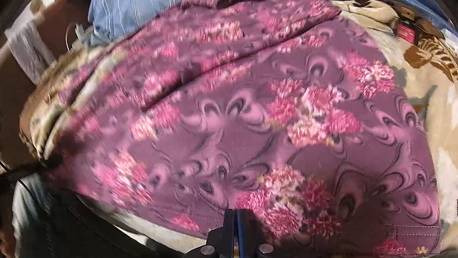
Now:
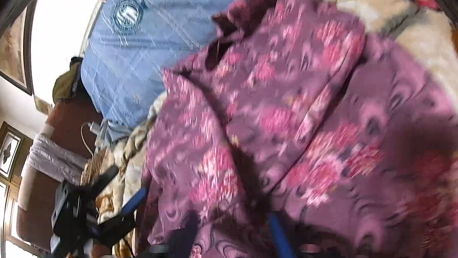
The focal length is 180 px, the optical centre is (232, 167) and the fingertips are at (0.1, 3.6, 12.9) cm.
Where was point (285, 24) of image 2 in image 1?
[292, 0]
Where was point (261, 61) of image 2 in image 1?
[264, 11]
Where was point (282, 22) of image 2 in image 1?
out of view
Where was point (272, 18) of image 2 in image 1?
out of view
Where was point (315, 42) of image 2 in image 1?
[307, 6]
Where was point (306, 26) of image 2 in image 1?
[306, 1]
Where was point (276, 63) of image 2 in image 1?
[274, 13]
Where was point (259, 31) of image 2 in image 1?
[271, 0]
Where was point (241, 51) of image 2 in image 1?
[249, 6]
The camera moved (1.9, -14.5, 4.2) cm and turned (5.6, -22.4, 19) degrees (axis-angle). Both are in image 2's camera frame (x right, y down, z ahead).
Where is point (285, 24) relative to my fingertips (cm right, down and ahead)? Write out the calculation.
Same point in image 1: (292, 0)
Lens distortion: too large to triangulate
Depth ≈ 16.0 cm
Right of the camera ≈ 6.4 cm
Down from the camera ≈ -17.3 cm
From the fingertips = (right, down, depth) − fingertips = (6.4, -17.3, 16.0) − (0.1, 3.6, 12.9) = (6.3, -20.9, 3.1) cm
Between the fingers? no
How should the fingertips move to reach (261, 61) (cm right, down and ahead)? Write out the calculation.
Same point in image 1: (264, 11)
Lens distortion: too large to triangulate
Depth ≈ 19.1 cm
Right of the camera ≈ 3.6 cm
Down from the camera ≈ -13.0 cm
From the fingertips = (right, down, depth) − fingertips = (3.6, -13.0, 19.1) − (0.1, 3.6, 12.9) = (3.5, -16.6, 6.2) cm
Between the fingers? no
